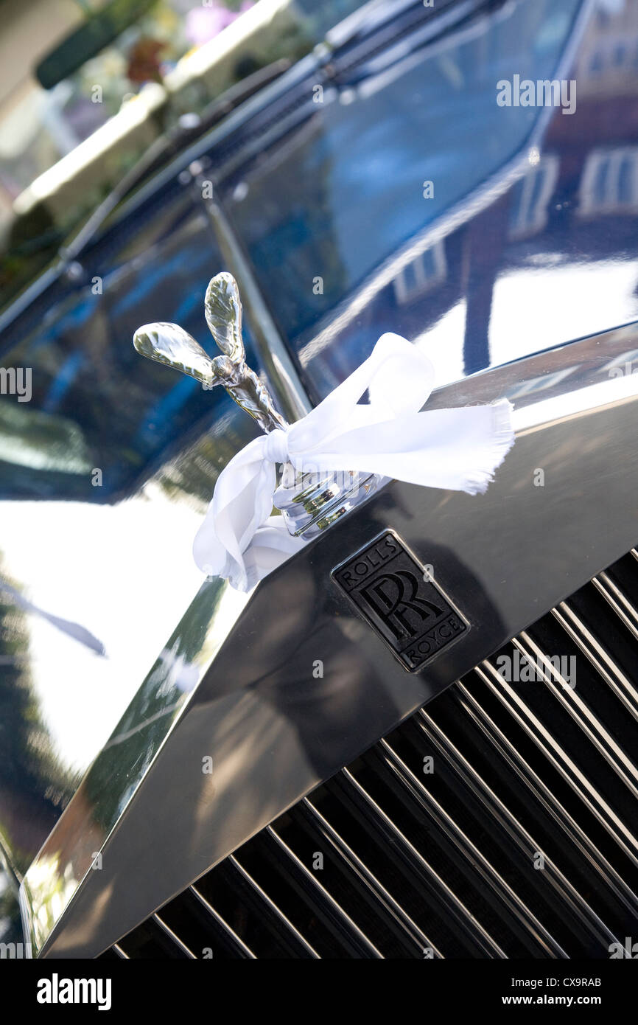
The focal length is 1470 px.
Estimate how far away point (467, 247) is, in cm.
85.2
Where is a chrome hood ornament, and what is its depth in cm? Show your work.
Location: (258, 402)
Edges: (168, 323), (338, 518)
Apparent span = sqrt((338 - 168)**2 + (518 - 323)**2) = 259 px
Physical span ~ 12.1 cm
Depth = focal length * physical span / apparent span = 1470 * 12.1 / 259 = 68.7 cm
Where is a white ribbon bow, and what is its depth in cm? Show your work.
Location: (349, 448)
Edges: (196, 537), (506, 399)
Apparent span = sqrt((506 - 196)**2 + (537 - 399)**2) = 339 px
Physical span ~ 15.9 cm
Depth = focal length * physical span / apparent span = 1470 * 15.9 / 339 = 68.9 cm
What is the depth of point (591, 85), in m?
0.927
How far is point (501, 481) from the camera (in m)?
0.678
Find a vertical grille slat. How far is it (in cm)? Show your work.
Location: (475, 859)
Edges: (381, 742), (557, 956)
Apparent span = sqrt((557 - 381)**2 + (956 - 742)**2) = 277 px
Physical span ~ 13.4 cm
Depth = focal length * physical span / apparent span = 1470 * 13.4 / 277 = 71.1 cm
